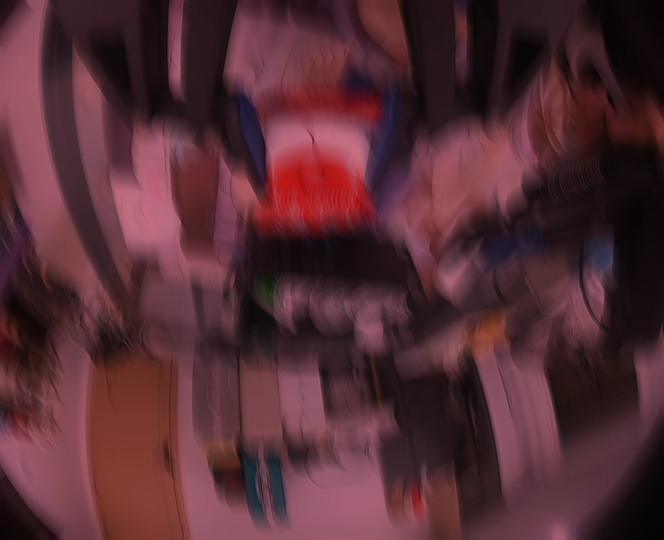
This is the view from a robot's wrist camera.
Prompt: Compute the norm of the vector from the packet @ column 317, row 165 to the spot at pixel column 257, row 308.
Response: A straight line from the packet @ column 317, row 165 to the spot at pixel column 257, row 308 would be 22.6 centimeters long.

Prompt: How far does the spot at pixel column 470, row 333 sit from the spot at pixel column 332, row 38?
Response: The spot at pixel column 470, row 333 lies at a distance from the spot at pixel column 332, row 38 of about 125.8 centimeters.

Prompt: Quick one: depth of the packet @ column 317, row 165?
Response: From the lens, the packet @ column 317, row 165 is about 10.3 centimeters away.

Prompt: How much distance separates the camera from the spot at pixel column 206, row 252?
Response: From the lens, the spot at pixel column 206, row 252 is about 26.4 centimeters away.

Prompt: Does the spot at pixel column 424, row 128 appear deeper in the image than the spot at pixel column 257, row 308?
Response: no

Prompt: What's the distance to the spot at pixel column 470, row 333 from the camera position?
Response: From the viewpoint of this photo, the spot at pixel column 470, row 333 is 101.6 centimeters away.

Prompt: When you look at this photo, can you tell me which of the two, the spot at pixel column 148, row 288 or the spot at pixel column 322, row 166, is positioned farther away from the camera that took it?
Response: Depth comparison of the spot at pixel column 148, row 288 and the spot at pixel column 322, row 166: the farther is the spot at pixel column 148, row 288.

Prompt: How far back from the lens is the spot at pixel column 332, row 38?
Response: The estimated depth of the spot at pixel column 332, row 38 from the camera is 12.0 centimeters.

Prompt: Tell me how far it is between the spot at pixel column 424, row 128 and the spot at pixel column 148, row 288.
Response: The distance of the spot at pixel column 424, row 128 from the spot at pixel column 148, row 288 is about 40.9 centimeters.

